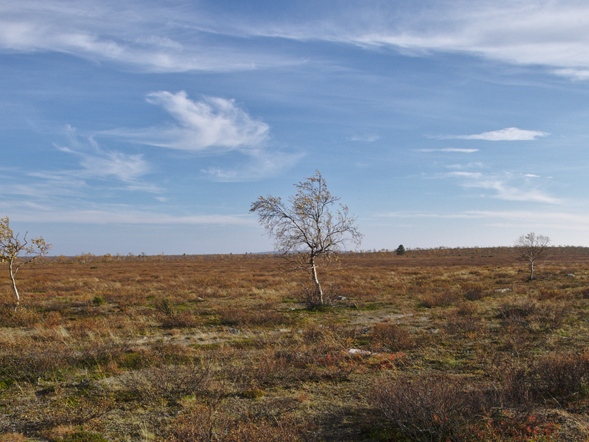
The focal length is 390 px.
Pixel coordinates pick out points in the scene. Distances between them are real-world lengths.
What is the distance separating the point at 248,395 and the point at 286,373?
1486mm

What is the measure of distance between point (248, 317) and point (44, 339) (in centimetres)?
732

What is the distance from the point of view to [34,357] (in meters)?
9.51

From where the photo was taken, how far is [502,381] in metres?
7.55

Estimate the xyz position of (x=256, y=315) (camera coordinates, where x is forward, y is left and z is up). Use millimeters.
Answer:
(16622, 1643, -4107)

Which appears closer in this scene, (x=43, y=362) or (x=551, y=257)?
(x=43, y=362)

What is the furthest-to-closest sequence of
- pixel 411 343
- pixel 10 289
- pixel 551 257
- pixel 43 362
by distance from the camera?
pixel 551 257 > pixel 10 289 > pixel 411 343 > pixel 43 362

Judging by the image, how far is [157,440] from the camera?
5458 millimetres

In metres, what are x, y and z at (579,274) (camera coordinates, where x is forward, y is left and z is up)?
(33.36, -24.16, -4.60)

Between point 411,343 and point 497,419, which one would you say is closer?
point 497,419

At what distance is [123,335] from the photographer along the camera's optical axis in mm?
13470

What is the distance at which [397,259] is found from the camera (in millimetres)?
74169

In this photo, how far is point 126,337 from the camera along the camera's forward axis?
43.1 feet

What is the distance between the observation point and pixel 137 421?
658cm

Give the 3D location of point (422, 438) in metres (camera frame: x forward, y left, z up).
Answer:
(5.75, -1.88, -3.22)

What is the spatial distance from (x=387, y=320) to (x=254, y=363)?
26.2 feet

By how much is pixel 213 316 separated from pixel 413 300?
11.1m

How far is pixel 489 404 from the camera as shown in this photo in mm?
6303

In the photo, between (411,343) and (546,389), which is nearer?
(546,389)

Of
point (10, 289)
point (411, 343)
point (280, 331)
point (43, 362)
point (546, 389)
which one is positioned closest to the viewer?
point (546, 389)

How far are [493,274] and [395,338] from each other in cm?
2906

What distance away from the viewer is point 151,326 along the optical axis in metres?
15.1

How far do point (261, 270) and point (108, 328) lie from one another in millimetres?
34692
